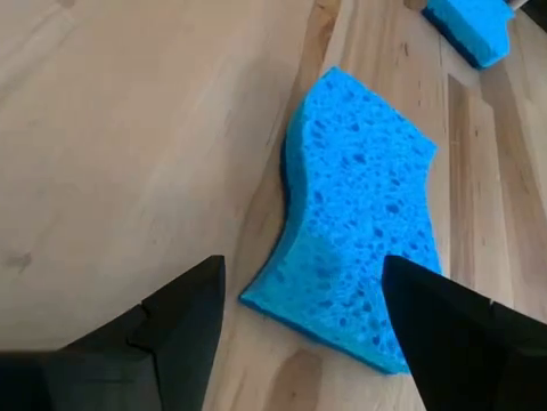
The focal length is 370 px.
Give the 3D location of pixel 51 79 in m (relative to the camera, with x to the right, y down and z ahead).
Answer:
(-0.067, -0.038, 0.110)

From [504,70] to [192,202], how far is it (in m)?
0.302

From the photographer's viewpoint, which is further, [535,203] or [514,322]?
[535,203]

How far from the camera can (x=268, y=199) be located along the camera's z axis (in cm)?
13.2

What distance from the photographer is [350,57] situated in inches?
7.69

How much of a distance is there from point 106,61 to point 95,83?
11 mm

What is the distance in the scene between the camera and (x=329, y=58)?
0.185 metres

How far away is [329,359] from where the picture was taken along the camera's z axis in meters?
0.120

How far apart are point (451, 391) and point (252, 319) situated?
58 millimetres

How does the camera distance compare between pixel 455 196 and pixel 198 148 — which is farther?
pixel 455 196

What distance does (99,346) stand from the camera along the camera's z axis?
0.192 ft

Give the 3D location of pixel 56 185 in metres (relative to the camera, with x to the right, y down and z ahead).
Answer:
(-0.059, -0.005, 0.099)

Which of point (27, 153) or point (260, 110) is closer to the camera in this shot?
point (27, 153)

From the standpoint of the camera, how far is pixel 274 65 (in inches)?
6.40

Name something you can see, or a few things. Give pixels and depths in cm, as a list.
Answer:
- bright-blue sponge (360, 228): 12.6 cm

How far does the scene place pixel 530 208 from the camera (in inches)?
8.95

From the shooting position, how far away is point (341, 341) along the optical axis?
11.2 cm

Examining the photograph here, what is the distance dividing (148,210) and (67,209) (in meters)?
0.021
